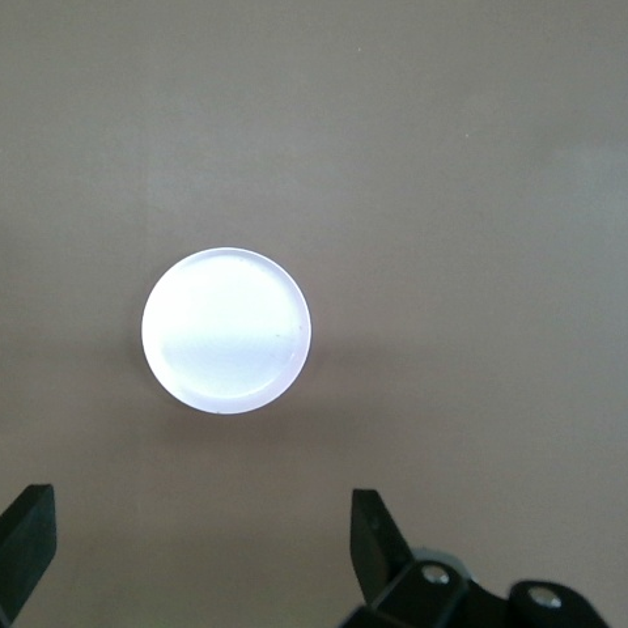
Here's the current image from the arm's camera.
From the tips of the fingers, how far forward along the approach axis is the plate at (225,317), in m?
0.412 m along the approach axis.

